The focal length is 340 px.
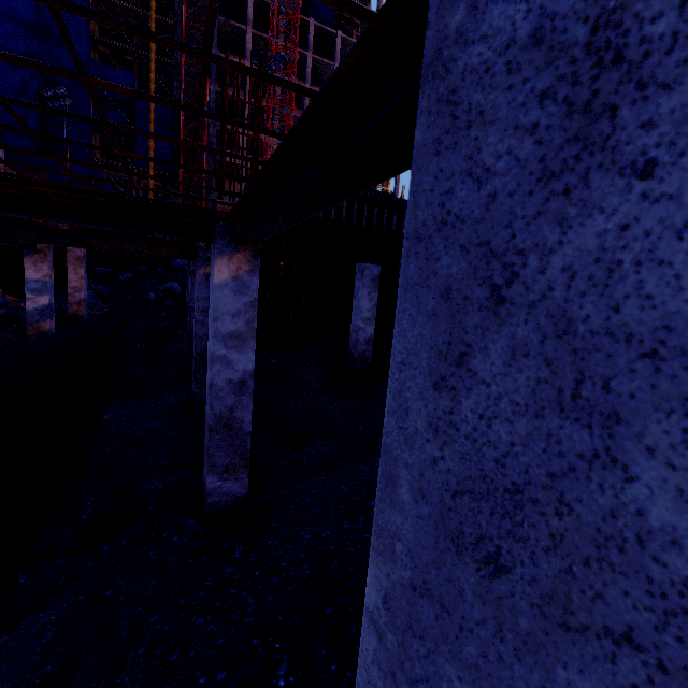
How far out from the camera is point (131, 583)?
4129 mm

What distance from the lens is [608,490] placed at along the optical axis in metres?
0.39

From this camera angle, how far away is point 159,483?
19.1ft

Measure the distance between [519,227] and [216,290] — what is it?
4.69m

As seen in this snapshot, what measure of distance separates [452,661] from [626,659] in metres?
0.33

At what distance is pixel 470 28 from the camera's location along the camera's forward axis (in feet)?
1.92

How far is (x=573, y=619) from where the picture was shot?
1.37ft

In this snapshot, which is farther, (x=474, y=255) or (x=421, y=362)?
(x=421, y=362)

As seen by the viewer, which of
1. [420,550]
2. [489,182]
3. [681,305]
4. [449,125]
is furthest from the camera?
[420,550]

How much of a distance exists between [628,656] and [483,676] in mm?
266

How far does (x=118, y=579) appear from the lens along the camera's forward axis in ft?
13.8

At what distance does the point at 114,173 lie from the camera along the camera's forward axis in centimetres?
4038

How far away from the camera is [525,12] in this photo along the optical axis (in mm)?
493

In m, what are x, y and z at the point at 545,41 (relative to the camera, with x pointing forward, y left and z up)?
(0.46, -0.27, 0.41)

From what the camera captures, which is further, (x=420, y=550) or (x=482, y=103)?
(x=420, y=550)

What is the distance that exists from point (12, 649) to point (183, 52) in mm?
5458

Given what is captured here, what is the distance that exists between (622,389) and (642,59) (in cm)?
35

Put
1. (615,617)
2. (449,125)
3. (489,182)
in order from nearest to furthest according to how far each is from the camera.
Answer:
(615,617)
(489,182)
(449,125)

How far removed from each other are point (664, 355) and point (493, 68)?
49cm

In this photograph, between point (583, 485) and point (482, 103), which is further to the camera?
point (482, 103)

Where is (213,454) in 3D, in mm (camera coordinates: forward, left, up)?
(5043, 1915, -1615)

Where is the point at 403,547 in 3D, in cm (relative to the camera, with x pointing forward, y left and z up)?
(73, -13, -43)

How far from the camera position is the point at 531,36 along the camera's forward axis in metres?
0.48
